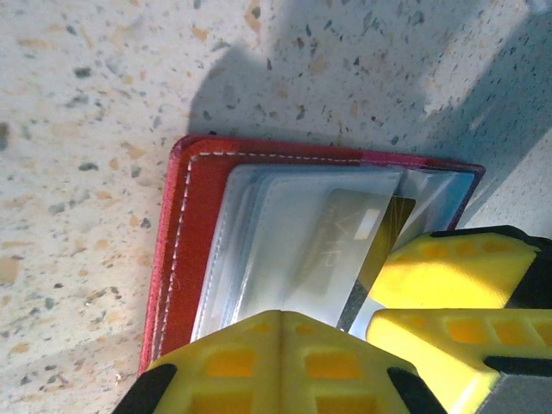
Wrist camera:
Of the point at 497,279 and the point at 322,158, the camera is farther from the point at 497,279.
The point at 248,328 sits 3.1 inches from the camera.
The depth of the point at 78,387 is 3.2 inches.
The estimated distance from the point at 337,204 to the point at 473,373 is 2.3 inches.
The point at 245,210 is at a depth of 2.9 inches.
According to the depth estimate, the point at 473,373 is 3.5 inches from the camera.
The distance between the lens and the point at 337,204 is 3.6 inches.
